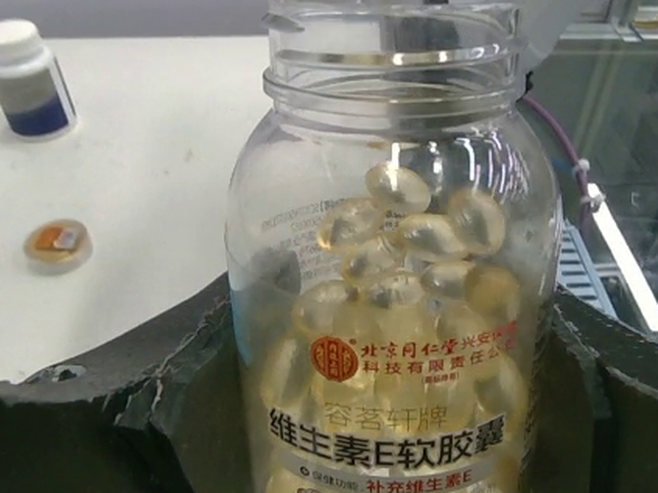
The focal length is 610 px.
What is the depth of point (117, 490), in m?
0.061
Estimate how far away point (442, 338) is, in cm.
7.8
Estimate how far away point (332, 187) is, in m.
0.078
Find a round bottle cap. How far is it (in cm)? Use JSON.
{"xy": [58, 246], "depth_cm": 39.9}
